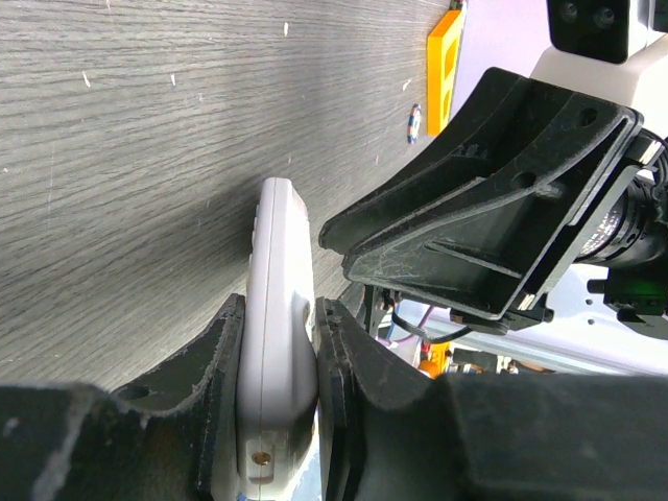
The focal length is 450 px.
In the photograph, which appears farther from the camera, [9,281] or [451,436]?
[9,281]

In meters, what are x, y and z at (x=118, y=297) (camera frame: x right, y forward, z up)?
(-0.071, 0.143, -0.016)

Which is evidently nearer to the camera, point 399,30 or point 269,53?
point 269,53

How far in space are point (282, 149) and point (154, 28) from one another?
0.319ft

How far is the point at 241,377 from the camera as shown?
10.5 centimetres

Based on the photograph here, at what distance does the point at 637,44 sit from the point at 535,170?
0.238 feet

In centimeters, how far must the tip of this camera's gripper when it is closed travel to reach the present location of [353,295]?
24.9

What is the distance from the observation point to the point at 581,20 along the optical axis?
20.4 centimetres

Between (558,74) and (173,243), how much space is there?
190 mm

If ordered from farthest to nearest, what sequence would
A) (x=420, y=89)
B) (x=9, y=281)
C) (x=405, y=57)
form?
(x=420, y=89)
(x=405, y=57)
(x=9, y=281)

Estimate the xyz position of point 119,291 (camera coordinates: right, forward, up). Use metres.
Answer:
(-0.071, 0.143, -0.014)

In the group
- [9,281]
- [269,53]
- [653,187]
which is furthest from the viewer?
[653,187]

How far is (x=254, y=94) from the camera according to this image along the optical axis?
0.635ft

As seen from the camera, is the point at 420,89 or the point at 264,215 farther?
the point at 420,89

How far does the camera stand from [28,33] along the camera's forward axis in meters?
0.100

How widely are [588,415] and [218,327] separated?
9.2cm

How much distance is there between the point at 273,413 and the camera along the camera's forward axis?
100 mm

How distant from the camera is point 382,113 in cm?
36.9

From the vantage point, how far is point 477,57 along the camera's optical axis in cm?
66.6

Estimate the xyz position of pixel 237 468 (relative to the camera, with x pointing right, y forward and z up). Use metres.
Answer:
(-0.023, 0.105, -0.052)

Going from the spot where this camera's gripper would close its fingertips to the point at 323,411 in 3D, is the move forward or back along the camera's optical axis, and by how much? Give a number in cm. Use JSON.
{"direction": "back", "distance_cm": 4.2}

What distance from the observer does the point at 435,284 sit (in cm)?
20.8

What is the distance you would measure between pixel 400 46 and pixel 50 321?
34.4 centimetres

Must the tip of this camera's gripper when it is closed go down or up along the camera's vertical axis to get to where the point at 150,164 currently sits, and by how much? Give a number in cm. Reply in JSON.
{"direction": "up", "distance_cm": 4.7}

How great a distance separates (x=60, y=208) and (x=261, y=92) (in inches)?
4.29

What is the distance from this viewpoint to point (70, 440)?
3.0cm

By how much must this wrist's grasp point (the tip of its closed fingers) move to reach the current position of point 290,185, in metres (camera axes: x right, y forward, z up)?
(-0.003, 0.046, 0.047)
